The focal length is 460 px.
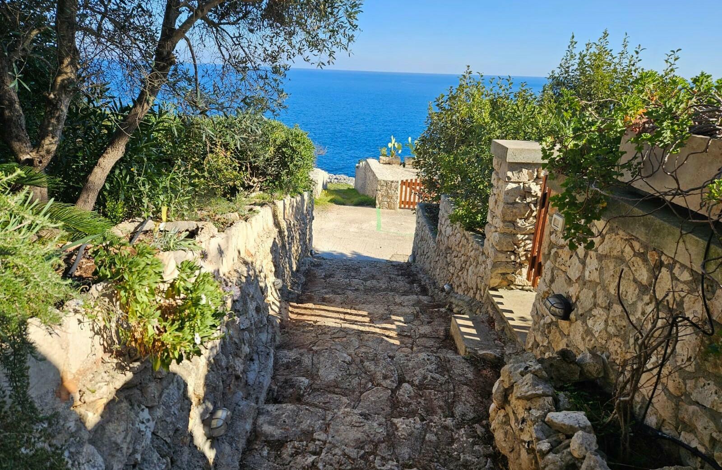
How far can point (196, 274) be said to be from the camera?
3.44 meters

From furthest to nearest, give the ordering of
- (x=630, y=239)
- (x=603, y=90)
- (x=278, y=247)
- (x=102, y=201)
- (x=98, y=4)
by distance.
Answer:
(x=603, y=90), (x=278, y=247), (x=102, y=201), (x=98, y=4), (x=630, y=239)

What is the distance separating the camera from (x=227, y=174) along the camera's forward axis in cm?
668

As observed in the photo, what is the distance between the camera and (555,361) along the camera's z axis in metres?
3.40

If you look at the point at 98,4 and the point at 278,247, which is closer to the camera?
the point at 98,4

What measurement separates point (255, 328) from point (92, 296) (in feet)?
8.24

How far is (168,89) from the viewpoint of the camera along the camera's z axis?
4316 millimetres

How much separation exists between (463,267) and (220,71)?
4525mm

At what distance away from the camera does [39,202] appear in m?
3.11

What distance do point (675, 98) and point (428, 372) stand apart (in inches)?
121

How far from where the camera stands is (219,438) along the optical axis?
325 centimetres

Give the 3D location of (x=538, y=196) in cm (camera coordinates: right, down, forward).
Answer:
(225, -49, 586)

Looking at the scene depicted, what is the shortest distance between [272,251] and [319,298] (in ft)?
4.20

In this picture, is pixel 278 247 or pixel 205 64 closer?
pixel 205 64

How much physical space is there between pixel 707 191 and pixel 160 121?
451 cm

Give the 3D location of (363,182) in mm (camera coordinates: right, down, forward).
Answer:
(100, -2598, 22859)

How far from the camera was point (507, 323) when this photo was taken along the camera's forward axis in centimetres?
527

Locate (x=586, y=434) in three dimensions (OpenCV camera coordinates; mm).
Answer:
(1247, 1100, 2555)

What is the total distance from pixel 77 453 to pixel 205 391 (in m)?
1.24

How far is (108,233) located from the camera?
3.06 meters

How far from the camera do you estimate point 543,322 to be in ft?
14.1

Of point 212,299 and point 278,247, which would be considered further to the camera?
point 278,247

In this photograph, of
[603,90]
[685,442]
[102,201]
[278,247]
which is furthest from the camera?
[603,90]
